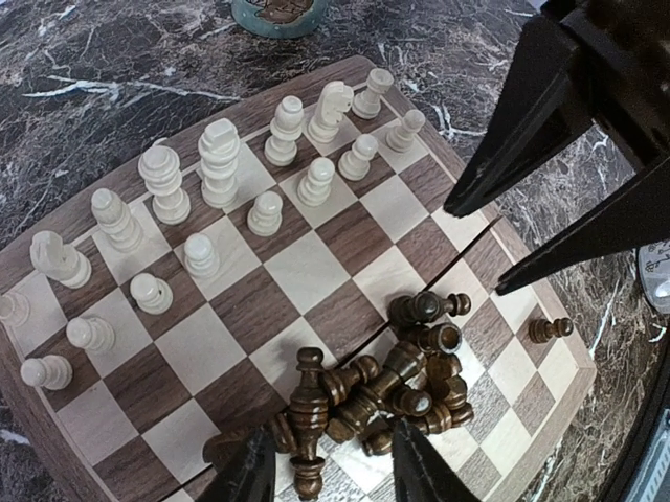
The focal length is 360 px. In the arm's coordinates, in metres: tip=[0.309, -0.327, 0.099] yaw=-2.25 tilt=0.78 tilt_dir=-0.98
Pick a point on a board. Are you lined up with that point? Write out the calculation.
Board: at (194, 371)
Going straight down, the gripper lands at: (303, 421)
Offset right in the image ≈ -0.045 m
Offset up in the image ≈ 0.019 m
Image right, in the arm's axes = (cos(yaw), sin(yaw)) = (cos(-2.25), sin(-2.25)) = (-0.628, -0.778)
Image up, in the arm's axes = (-sin(yaw), cos(yaw)) = (0.778, -0.628)
Move = offset right × image right + offset up × image up = -0.045 × (-0.628, -0.778) + 0.019 × (0.778, -0.628) = (0.043, 0.023) m
Target = tip + move = (0.309, -0.327) + (0.043, 0.023) = (0.352, -0.304) m
Distance to move = √(0.043² + 0.023²) = 0.049 m
Lined up (within 0.02 m)? 0.049 ≥ 0.02, so no
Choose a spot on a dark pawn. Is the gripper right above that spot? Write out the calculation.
Dark pawn: at (542, 329)
Going straight down, the gripper lands at: (303, 421)
Offset right in the image ≈ 0.146 m
Offset up in the image ≈ 0.034 m
Image right, in the arm's axes = (cos(yaw), sin(yaw)) = (cos(-2.25), sin(-2.25)) = (-0.628, -0.778)
Image up, in the arm's axes = (-sin(yaw), cos(yaw)) = (0.778, -0.628)
Move = offset right × image right + offset up × image up = 0.146 × (-0.628, -0.778) + 0.034 × (0.778, -0.628) = (-0.065, -0.135) m
Target = tip + move = (0.309, -0.327) + (-0.065, -0.135) = (0.244, -0.462) m
Distance to move = √((-0.065)² + (-0.135)²) = 0.150 m
Lined up (within 0.02 m)? 0.150 ≥ 0.02, so no
